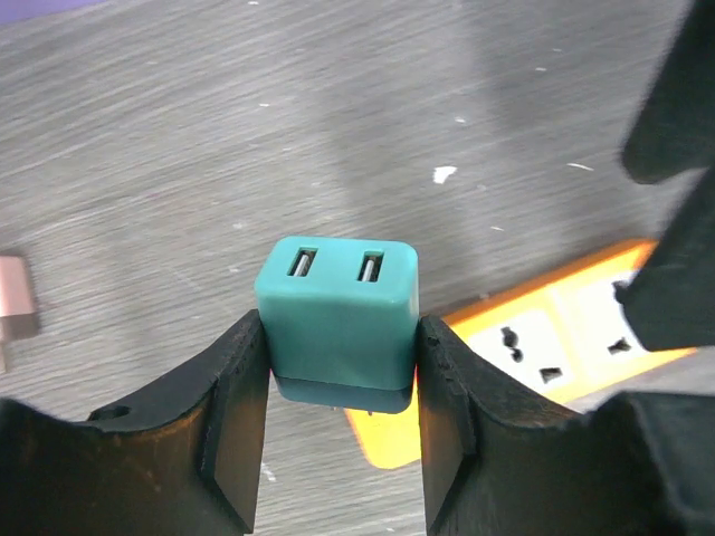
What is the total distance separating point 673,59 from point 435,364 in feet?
0.324

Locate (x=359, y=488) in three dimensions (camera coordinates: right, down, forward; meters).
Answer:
(0.001, 0.112, 0.244)

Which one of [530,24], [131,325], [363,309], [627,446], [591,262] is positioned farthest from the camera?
[131,325]

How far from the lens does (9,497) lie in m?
0.039

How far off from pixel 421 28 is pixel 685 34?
14.2 cm

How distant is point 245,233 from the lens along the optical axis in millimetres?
248

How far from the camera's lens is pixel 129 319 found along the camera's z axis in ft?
0.835

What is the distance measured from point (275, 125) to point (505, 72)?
116mm

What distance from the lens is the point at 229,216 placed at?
0.248m

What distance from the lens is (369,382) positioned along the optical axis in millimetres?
128

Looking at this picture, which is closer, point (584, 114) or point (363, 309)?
point (363, 309)

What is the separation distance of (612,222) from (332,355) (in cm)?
17.2

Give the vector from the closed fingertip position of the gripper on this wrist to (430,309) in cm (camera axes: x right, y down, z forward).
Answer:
(4.2, 0.2, 9.0)

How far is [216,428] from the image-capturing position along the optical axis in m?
0.086

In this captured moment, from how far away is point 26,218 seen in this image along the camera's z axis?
259 mm

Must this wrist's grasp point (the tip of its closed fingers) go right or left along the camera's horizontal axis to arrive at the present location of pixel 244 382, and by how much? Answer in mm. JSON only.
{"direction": "left", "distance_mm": 20}

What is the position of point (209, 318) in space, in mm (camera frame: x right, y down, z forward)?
(-77, 27, 250)

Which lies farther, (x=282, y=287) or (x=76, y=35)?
(x=76, y=35)

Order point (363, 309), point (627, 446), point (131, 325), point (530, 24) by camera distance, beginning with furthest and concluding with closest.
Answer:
point (131, 325), point (530, 24), point (363, 309), point (627, 446)

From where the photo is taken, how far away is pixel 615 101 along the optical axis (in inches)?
9.05

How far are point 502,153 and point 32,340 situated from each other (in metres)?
0.268

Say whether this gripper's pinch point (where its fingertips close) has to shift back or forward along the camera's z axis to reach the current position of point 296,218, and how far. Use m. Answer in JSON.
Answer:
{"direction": "forward", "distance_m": 0.096}

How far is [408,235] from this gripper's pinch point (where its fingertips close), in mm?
102

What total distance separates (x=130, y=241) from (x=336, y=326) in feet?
0.591

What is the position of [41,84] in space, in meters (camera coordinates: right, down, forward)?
(-0.172, -0.100, 0.257)

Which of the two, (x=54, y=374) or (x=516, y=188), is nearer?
(x=516, y=188)

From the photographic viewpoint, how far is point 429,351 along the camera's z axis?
115 millimetres
